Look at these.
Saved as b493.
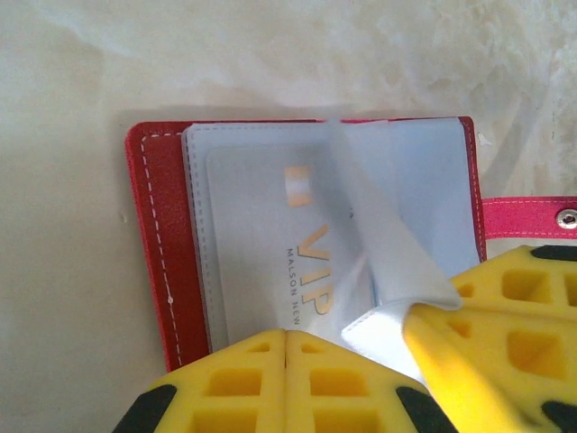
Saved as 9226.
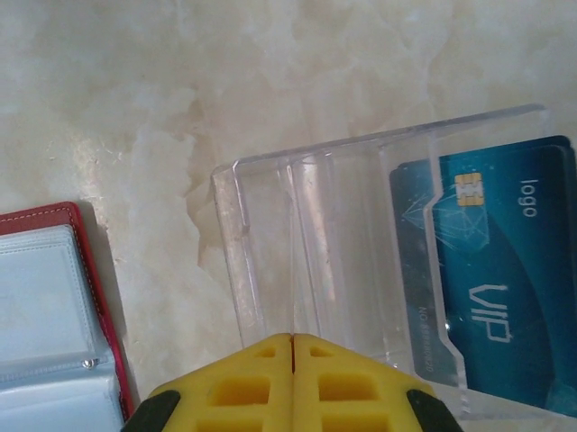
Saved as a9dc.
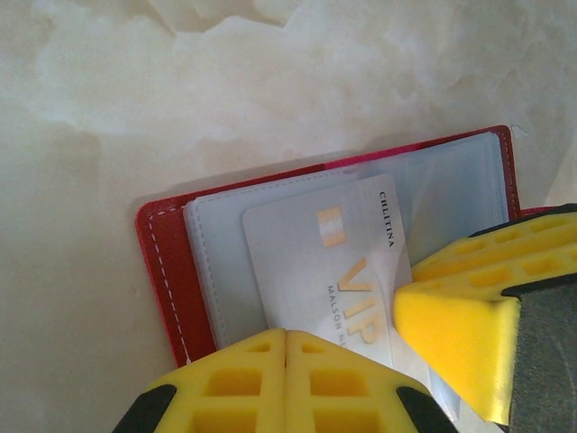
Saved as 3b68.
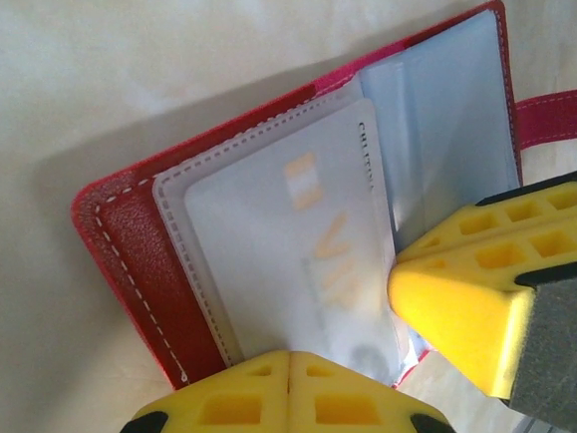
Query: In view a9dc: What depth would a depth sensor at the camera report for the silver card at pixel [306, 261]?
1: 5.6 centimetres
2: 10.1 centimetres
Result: 2
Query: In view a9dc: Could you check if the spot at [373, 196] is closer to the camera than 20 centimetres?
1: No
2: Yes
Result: 2
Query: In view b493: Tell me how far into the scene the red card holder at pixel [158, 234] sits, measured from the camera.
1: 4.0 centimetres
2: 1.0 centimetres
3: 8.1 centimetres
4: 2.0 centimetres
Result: 3
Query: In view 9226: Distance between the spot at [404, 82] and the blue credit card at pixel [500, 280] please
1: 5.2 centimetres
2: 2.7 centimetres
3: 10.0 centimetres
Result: 3
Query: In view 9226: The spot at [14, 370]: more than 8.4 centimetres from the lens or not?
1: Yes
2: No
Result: 1
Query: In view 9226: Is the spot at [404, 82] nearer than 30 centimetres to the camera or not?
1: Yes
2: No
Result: 1
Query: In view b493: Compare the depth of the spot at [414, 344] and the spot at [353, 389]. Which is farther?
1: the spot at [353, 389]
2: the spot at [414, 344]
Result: 2
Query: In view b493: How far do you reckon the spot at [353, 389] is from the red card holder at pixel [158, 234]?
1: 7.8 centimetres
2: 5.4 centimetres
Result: 2
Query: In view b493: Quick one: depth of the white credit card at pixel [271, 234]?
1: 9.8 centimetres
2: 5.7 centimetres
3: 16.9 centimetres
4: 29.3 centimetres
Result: 1
